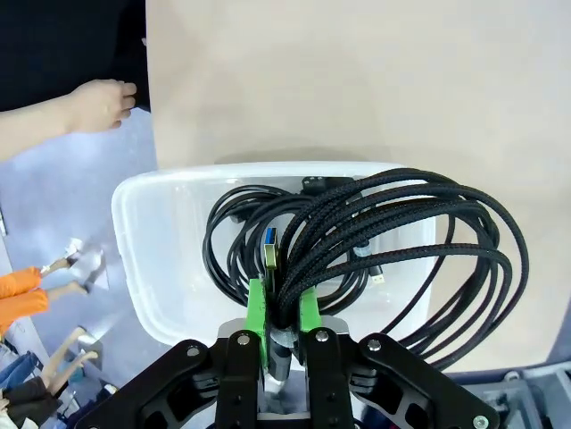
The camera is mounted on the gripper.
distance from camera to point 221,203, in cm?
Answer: 35.8 centimeters
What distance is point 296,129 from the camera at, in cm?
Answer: 36.6 centimeters
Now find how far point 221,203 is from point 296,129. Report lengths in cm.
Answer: 12.1 centimeters
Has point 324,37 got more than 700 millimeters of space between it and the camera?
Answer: Nope
